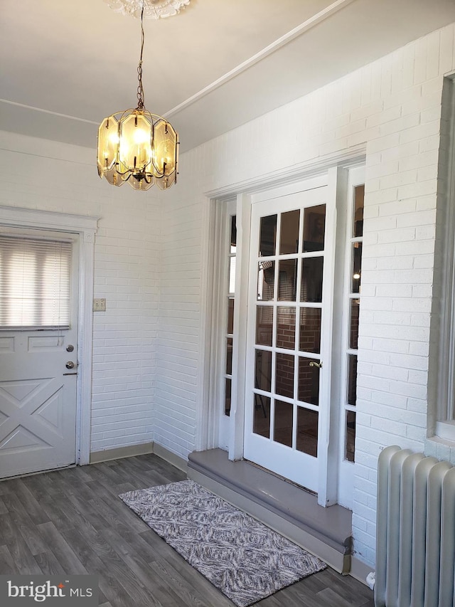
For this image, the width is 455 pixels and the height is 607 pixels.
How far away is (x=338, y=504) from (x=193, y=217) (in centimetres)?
249

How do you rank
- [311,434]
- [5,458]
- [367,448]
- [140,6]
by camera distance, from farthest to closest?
[5,458] > [311,434] > [367,448] > [140,6]

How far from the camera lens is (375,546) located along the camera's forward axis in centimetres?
238

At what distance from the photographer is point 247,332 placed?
3619mm

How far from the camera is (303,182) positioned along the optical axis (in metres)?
3.16

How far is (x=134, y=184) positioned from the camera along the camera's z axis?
77.6 inches

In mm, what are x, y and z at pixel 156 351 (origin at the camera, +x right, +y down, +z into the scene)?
(-676, 455, 4418)

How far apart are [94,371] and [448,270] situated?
9.93 feet

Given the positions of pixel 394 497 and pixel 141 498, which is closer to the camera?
pixel 394 497

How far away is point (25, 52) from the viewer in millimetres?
2486

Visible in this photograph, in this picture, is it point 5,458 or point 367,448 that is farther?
point 5,458

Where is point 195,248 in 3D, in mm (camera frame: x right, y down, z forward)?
(-269, -466, 3934)

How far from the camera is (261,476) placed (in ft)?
10.8

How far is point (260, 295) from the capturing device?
3533 mm

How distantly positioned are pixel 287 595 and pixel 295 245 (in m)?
2.09

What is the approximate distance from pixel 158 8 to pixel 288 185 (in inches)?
58.6

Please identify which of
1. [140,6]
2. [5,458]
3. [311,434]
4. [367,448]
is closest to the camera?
[140,6]

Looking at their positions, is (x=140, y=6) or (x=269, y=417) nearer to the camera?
(x=140, y=6)

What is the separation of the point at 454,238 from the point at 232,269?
77.7 inches

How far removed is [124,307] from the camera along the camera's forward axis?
13.9ft

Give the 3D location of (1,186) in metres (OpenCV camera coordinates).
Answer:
(-1.79, -0.93, 3.67)

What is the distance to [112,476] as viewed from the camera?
12.4 ft

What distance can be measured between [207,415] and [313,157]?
2193 mm
